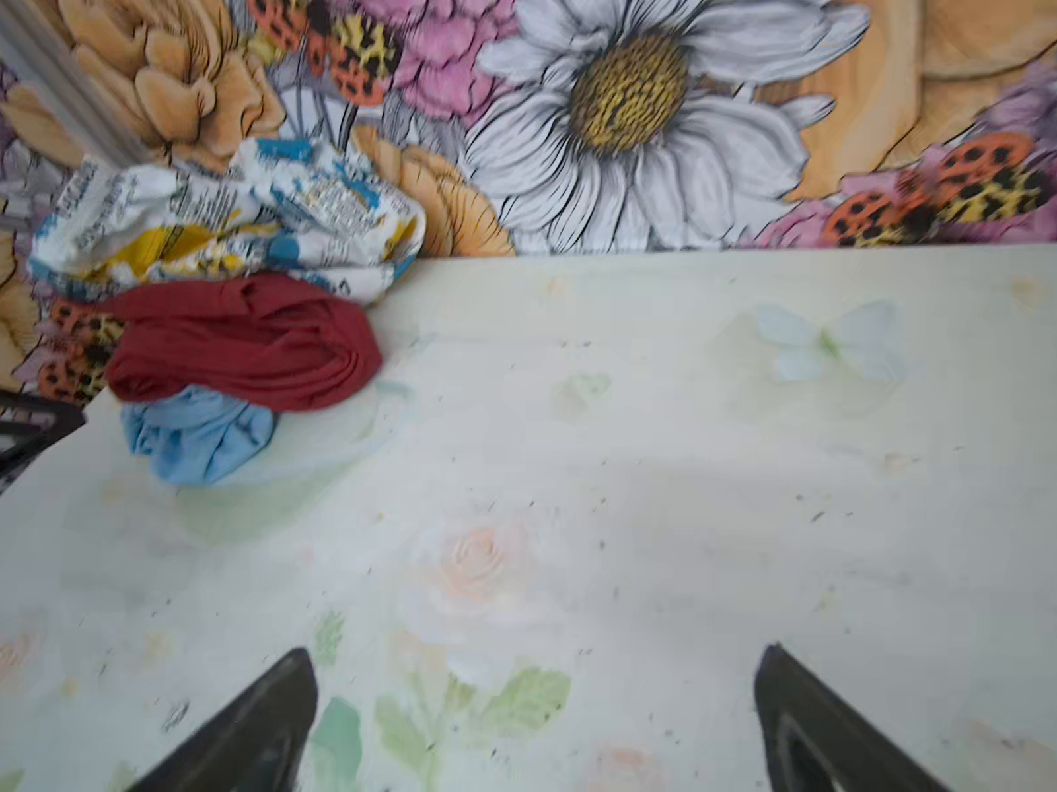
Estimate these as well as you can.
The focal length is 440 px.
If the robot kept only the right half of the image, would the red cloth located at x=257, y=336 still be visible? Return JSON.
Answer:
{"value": "no"}
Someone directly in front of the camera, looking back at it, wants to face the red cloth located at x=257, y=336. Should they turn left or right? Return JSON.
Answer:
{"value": "right"}
